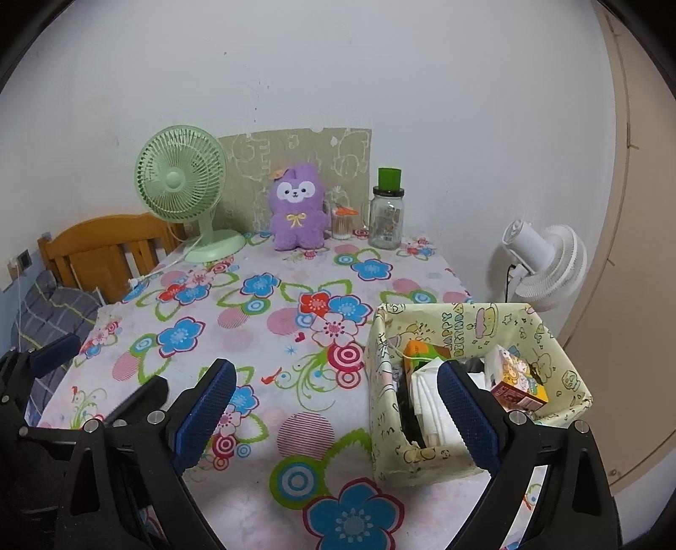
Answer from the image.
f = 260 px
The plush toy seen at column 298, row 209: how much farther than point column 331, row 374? 10.6 in.
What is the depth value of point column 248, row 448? 8.6 in.
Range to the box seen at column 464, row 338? 10.6 in.
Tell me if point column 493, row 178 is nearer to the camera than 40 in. Yes.
